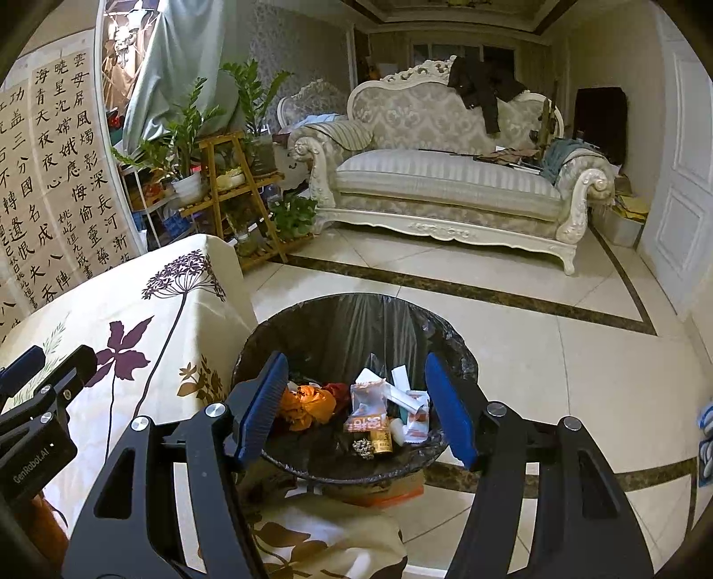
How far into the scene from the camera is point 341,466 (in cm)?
24.1

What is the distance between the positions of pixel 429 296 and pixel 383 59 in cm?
507.4

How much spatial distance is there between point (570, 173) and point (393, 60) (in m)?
4.673

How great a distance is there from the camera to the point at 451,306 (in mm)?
1161

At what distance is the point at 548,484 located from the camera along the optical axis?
4.7 centimetres

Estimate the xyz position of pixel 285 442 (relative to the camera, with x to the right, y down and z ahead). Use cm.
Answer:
(-7.8, 16.9, 25.9)

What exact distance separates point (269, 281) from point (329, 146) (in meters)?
0.829

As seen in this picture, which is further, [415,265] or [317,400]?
[415,265]

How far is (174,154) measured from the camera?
0.979m

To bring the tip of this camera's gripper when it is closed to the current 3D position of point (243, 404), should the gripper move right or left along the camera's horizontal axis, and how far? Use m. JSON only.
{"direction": "left", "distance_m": 0.038}

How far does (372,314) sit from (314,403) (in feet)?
0.520

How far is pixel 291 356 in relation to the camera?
392 mm

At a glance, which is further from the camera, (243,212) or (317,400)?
(243,212)

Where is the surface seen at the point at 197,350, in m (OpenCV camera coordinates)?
(-0.158, 0.062, 0.234)

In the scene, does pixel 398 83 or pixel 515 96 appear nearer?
pixel 515 96

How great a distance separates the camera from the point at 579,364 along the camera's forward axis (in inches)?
31.63

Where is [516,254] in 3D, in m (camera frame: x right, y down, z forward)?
(0.945, -0.196, 1.433)

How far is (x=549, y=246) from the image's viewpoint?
123.0 centimetres

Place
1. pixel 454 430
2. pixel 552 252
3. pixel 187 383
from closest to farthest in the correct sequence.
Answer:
pixel 454 430 < pixel 187 383 < pixel 552 252

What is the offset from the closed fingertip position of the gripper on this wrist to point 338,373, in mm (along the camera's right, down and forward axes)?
(-29, 87, 257)

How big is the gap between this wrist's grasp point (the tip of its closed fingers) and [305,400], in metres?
0.188

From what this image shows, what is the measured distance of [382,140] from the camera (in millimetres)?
1811

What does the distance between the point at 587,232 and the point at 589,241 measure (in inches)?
5.88

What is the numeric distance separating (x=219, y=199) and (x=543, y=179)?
1.625 metres

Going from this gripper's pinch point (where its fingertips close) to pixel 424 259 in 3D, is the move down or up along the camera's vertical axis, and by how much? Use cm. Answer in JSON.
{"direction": "up", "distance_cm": 18.6}

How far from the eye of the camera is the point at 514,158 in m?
1.201

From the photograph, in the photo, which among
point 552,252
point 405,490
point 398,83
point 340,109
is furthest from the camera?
point 340,109
